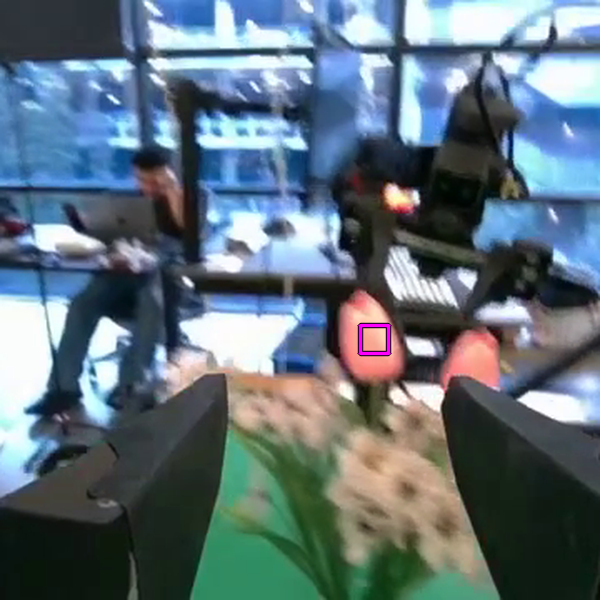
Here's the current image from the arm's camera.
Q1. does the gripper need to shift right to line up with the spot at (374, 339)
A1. yes

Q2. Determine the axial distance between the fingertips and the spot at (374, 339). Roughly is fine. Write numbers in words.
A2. twenty-one centimetres

